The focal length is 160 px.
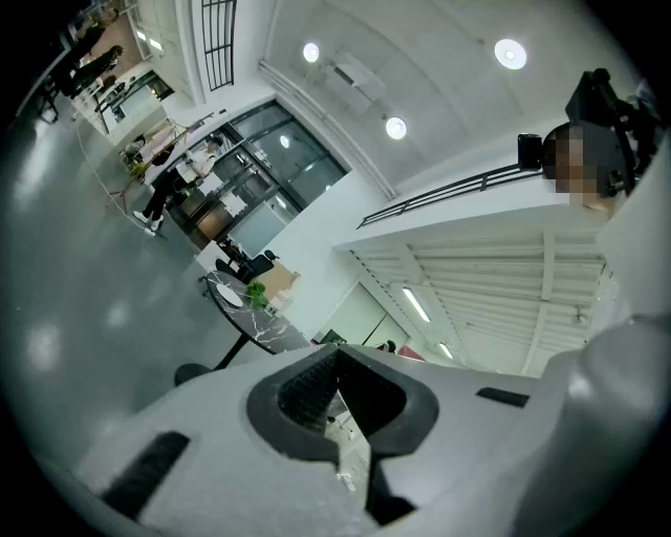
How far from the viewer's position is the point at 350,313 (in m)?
4.602

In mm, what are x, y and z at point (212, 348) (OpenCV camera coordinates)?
(-1250, 818, 1255)

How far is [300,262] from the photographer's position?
12.589ft

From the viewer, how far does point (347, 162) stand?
4.220m

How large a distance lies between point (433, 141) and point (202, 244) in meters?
6.306

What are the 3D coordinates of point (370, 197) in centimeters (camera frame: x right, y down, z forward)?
(104.9, -215.3, 457.7)

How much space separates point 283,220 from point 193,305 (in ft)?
9.830

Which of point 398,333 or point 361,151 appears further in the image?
point 398,333

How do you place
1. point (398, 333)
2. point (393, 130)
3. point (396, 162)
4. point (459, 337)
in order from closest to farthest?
point (393, 130), point (459, 337), point (396, 162), point (398, 333)

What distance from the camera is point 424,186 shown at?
351.3 cm

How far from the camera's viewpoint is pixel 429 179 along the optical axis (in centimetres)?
341.9

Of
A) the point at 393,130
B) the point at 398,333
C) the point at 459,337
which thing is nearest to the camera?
the point at 393,130

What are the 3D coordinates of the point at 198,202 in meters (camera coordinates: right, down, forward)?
(-3.425, -1.615, 3.048)

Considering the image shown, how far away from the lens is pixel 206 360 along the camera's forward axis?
3.535 feet

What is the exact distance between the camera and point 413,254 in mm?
2583

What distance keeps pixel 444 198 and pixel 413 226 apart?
3.389 feet

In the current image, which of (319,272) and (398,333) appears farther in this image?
(398,333)

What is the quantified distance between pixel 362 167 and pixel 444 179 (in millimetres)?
2418

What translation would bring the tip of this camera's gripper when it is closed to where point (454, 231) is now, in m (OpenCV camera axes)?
(1.245, -0.441, 1.327)

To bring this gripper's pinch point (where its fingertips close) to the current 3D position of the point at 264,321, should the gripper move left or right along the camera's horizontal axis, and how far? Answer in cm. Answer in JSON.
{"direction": "left", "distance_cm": 40.5}

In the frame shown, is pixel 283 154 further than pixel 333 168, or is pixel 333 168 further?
pixel 333 168

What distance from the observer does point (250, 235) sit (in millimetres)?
3625

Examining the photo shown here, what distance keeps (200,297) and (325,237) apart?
9.968 ft

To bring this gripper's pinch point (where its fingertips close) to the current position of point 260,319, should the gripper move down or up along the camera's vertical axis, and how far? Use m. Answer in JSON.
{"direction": "down", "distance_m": 0.227}

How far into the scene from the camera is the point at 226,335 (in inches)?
64.67

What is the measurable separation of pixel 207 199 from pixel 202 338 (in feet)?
11.752

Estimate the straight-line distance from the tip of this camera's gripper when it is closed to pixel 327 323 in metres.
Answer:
4.476
